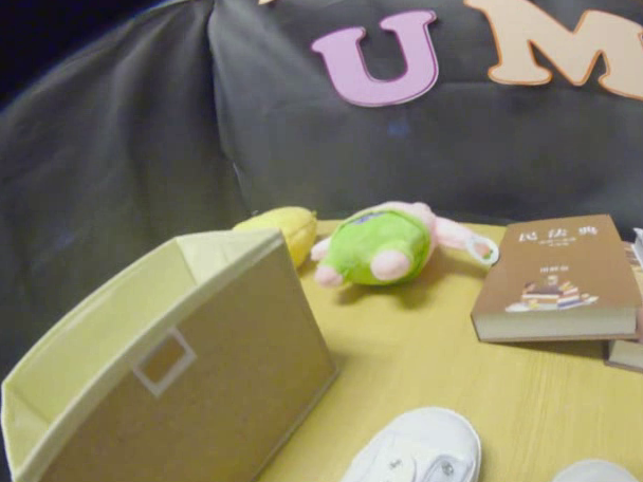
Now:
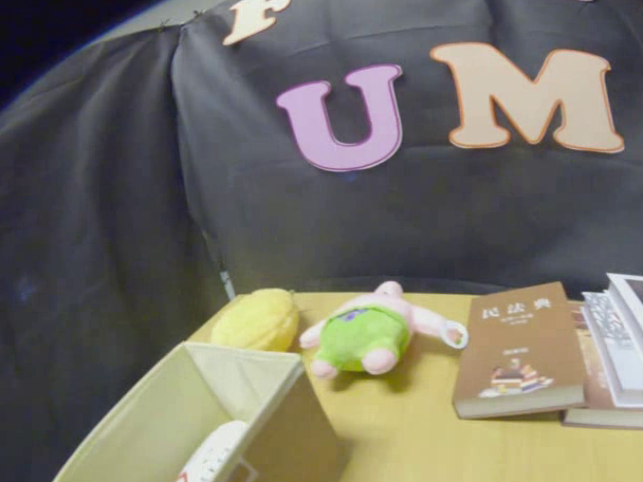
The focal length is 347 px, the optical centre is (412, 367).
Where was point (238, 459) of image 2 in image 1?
[169, 329]
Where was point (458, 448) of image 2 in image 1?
[472, 375]
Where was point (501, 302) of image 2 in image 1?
[541, 228]
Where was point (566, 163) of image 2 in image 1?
[613, 109]
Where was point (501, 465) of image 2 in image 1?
[525, 402]
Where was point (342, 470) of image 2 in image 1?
[327, 387]
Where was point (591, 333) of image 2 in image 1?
out of view
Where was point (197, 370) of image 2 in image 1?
[185, 263]
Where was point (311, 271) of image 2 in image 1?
[341, 203]
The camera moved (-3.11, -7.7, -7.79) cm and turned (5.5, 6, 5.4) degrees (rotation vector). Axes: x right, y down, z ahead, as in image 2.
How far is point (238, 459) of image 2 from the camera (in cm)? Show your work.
Match in image 1: (169, 329)
Lens distortion: too large to triangulate
Depth ≈ 23.5 cm
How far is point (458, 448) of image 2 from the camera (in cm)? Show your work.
Match in image 1: (472, 375)
Lens distortion: too large to triangulate
Depth ≈ 41.2 cm
